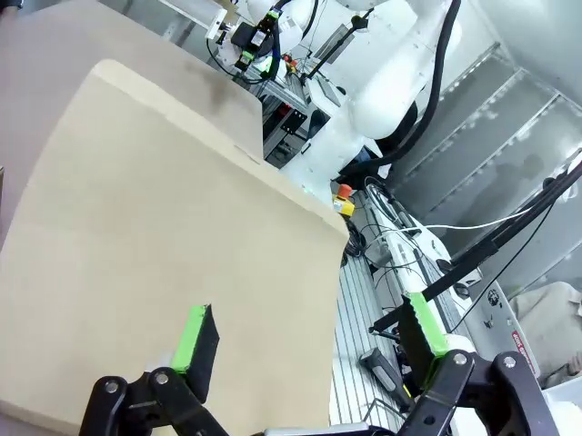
> distance from camera to the surface at (524,136)? (Unit: metres)
2.14
> Of the surface at (485,138) and the surface at (563,152), which is a longer way from the camera?
surface at (485,138)
> Give me the range from the camera to the surface at (481,50). (Unit: metres)
2.59
> Work out how far the surface at (21,136) is from the camera's viewpoint. (Unit: metres)
0.31
> How far away from the viewer does the surface at (440,357) sit? (Unit: metres)
0.10
> Work out how far the surface at (498,184) is from the camera's viewpoint. (Unit: metres)
2.28
> How far is it from the surface at (498,184) over to the surface at (485,138)? (Unit: metres)
0.48
